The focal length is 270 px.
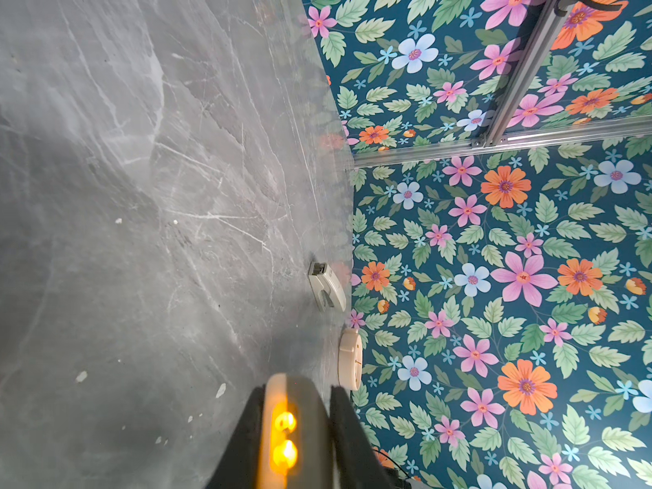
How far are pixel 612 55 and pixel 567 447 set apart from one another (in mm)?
797

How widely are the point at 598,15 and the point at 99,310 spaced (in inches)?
31.55

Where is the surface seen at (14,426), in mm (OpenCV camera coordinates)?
(-123, 68, 96)

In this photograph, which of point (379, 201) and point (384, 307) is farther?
point (379, 201)

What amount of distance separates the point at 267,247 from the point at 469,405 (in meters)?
0.74

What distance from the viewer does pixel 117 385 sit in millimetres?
137

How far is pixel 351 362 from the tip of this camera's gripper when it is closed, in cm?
58.5

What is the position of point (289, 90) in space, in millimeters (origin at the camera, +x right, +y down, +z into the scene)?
(-53, -203, 383)

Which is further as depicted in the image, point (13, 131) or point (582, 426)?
point (582, 426)

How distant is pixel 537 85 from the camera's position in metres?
0.67

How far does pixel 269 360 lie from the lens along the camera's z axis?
1.005 ft

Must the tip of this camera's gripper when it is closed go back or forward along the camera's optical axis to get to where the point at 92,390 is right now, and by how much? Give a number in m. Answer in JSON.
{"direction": "forward", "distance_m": 0.032}

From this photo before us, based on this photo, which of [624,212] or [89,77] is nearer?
[89,77]

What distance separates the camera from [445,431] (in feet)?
2.48

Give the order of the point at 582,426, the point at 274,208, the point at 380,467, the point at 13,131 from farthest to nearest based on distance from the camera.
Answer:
the point at 582,426, the point at 274,208, the point at 13,131, the point at 380,467

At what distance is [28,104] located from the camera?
10.3 centimetres

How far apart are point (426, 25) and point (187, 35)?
0.50 metres

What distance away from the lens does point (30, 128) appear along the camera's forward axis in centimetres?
10.3

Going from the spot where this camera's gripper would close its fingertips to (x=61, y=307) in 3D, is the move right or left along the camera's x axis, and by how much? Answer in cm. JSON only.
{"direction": "left", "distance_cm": 11.0}

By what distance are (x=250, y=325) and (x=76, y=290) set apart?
0.17 m

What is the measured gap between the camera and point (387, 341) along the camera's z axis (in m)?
0.84

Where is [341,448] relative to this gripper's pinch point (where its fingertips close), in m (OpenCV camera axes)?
(0.013, -0.005, -0.026)

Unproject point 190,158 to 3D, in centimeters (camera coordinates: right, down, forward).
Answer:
(-10.0, -5.9, 19.2)

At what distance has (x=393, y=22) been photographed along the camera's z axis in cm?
52.1

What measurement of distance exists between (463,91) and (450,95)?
0.03 metres

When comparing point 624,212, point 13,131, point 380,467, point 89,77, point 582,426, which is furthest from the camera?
point 624,212

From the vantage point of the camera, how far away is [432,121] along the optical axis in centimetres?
78.9
